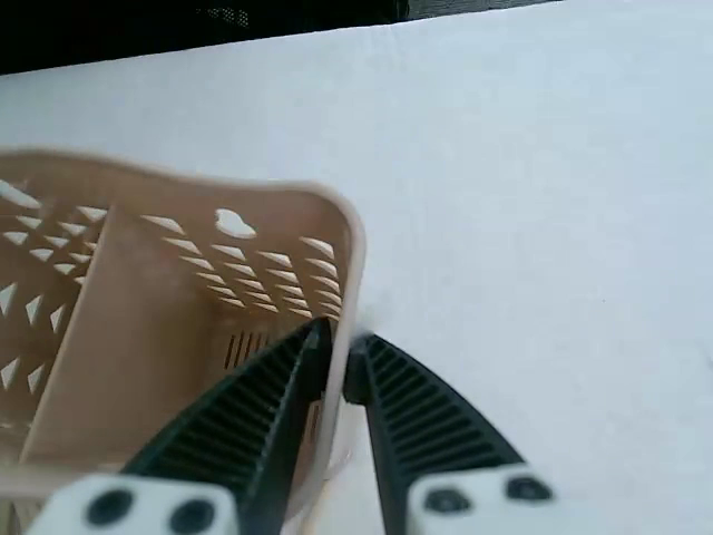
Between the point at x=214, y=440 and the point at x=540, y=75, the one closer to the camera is the point at x=214, y=440.
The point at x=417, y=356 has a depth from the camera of 0.266 meters.
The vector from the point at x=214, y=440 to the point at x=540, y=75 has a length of 0.299 meters.
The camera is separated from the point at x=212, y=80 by 0.318 meters.
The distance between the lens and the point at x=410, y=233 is 0.285 meters.
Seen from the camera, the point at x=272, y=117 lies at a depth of 0.309 meters.
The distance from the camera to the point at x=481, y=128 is 0.302 meters.
